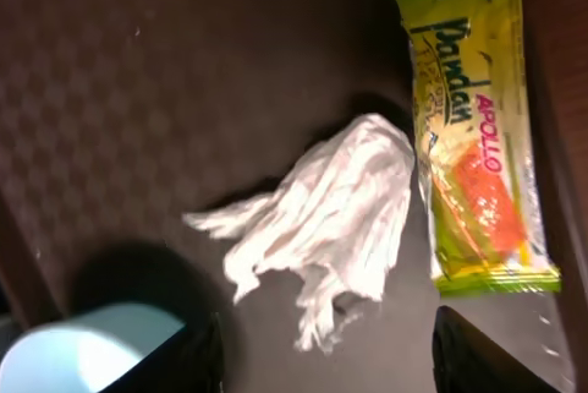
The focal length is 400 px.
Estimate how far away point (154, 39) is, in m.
0.193
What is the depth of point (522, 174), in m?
0.158
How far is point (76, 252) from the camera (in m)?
0.234
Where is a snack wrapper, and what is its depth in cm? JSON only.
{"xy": [461, 14], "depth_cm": 15.0}
